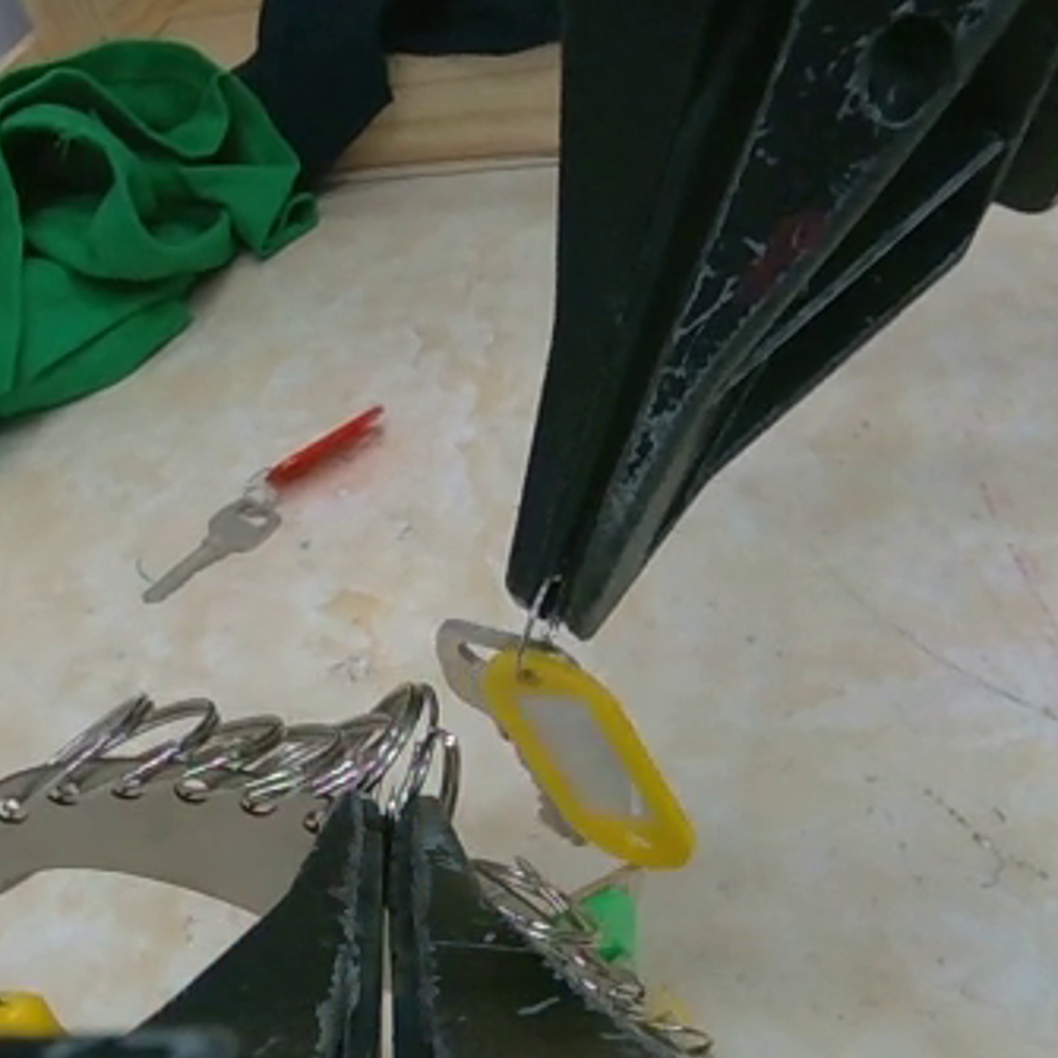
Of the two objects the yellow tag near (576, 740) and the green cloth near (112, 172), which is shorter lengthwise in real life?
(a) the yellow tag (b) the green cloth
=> (a)
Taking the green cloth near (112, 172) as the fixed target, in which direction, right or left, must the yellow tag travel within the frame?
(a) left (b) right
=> (a)
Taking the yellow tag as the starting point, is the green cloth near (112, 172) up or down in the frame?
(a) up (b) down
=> (a)
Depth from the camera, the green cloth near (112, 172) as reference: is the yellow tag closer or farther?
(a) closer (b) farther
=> (a)
